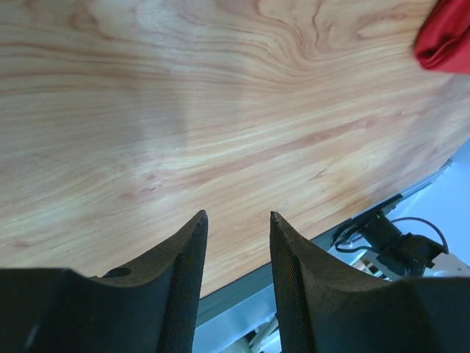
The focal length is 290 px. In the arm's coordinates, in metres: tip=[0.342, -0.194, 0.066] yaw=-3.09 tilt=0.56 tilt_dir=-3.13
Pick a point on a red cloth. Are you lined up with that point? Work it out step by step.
Red cloth: pixel (443, 42)
Going straight down, the gripper lands at: (192, 153)
Gap right in the picture ≈ 0.213 m
Gap up in the picture ≈ 0.026 m
Picture right, in the arm's axes = (cos(yaw), sin(yaw)) = (cos(-3.09), sin(-3.09)) = (-0.999, -0.052)
Picture up, in the arm's axes = (-sin(yaw), cos(yaw)) = (0.052, -0.999)
Move = gap right * picture right + gap up * picture up = 0.213 * (-0.999, -0.052) + 0.026 * (0.052, -0.999) = (-0.211, -0.037) m
Goal = tip + move = (0.342, -0.194) + (-0.211, -0.037) = (0.131, -0.231) m
Length of the move = sqrt((-0.211)^2 + (-0.037)^2) = 0.214 m
Lined up (within 0.02 m)? 0.214 >= 0.02, so no
